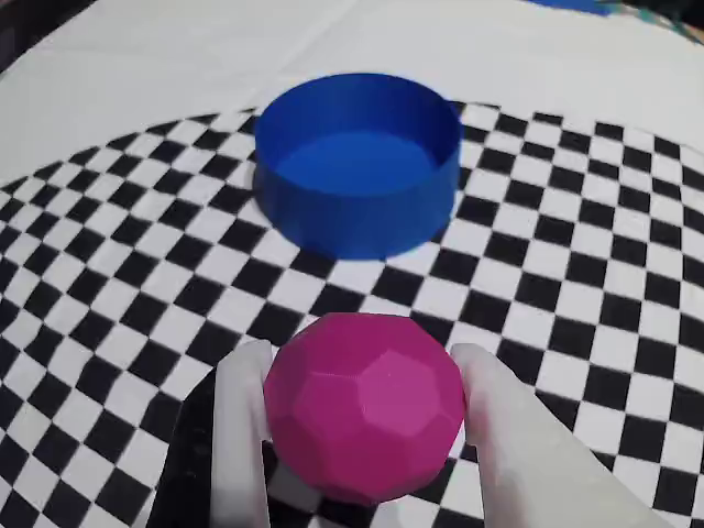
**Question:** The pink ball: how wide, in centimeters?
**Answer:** That'd be about 3.6 cm.

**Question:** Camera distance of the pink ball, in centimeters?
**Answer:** Close to 9.6 cm.

